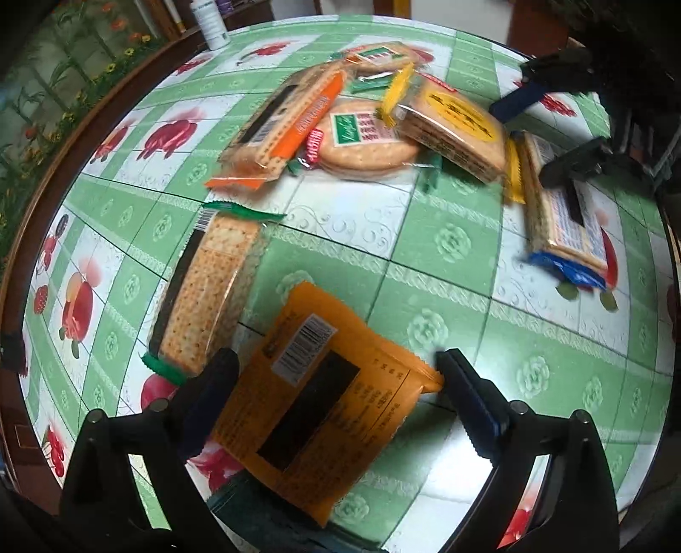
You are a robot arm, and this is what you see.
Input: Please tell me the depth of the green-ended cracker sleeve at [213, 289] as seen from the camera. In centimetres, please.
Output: Depth: 11.8 cm.
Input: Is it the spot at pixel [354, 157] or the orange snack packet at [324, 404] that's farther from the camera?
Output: The spot at pixel [354, 157] is deeper.
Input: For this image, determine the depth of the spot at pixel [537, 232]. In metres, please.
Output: Maybe 0.113 m.
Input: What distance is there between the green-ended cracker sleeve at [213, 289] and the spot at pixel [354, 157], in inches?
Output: Approximately 4.0 in.
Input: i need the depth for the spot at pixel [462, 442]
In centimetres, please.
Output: Looks like 9.7 cm.
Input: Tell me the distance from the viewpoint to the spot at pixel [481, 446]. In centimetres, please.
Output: Close to 6.4 cm.
